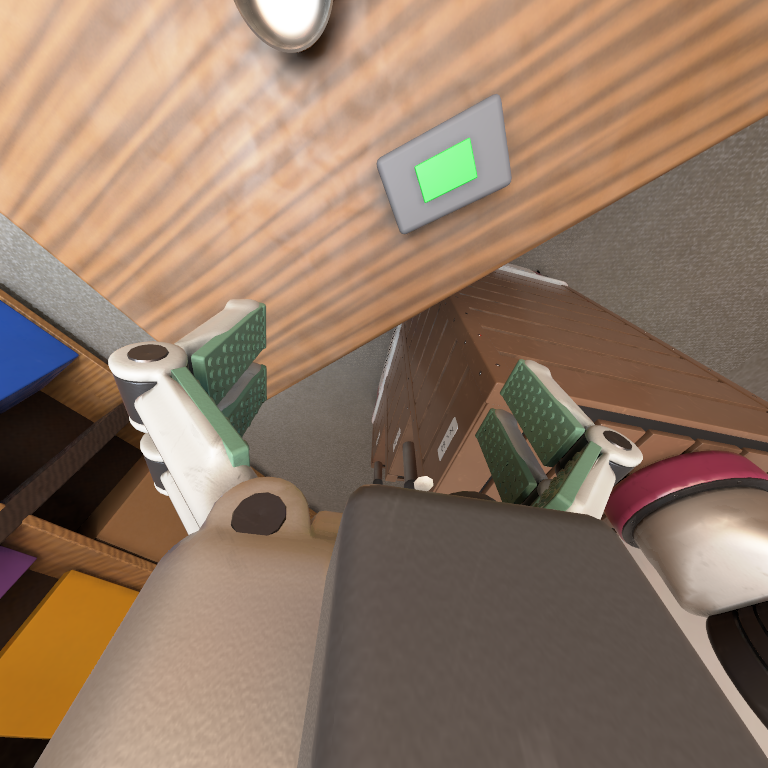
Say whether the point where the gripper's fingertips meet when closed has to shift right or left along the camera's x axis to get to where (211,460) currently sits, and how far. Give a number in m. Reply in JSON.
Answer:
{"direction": "left", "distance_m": 0.036}

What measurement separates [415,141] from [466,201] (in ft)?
0.198

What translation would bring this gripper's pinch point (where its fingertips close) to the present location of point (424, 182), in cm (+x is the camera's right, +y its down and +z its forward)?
(3.2, -16.2, 9.4)

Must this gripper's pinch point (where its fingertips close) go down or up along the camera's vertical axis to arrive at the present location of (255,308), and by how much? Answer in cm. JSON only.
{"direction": "up", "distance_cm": 2.7}

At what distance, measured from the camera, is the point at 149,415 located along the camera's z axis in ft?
0.215

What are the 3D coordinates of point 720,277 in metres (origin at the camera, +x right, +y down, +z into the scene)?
(1.264, -0.400, 1.058)

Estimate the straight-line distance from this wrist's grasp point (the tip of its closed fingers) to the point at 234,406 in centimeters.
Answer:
6.6

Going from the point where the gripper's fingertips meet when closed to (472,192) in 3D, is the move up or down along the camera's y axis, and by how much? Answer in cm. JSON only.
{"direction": "up", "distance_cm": 15.8}

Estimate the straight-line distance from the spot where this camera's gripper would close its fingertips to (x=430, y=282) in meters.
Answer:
0.210

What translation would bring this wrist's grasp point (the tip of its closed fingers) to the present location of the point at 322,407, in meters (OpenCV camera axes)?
(-0.316, 0.123, 1.307)

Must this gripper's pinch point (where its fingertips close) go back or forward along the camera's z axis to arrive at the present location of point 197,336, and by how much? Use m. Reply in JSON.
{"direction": "back", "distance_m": 0.052}

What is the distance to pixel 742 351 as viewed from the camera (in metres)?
1.242

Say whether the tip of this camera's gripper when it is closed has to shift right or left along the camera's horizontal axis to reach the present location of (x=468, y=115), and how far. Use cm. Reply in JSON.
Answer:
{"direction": "right", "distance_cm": 6.1}

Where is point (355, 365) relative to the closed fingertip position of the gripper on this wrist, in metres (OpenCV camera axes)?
(-0.132, -0.083, 1.157)

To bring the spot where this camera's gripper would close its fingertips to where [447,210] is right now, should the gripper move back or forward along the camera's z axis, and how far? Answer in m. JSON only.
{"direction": "forward", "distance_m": 0.108}

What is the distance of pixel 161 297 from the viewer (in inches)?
12.60

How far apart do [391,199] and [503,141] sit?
0.094 m

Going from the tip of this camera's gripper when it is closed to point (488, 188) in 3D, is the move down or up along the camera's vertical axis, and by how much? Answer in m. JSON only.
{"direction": "up", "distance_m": 0.160}

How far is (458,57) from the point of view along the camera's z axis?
0.694 ft

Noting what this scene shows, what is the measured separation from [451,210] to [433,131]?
0.055 m
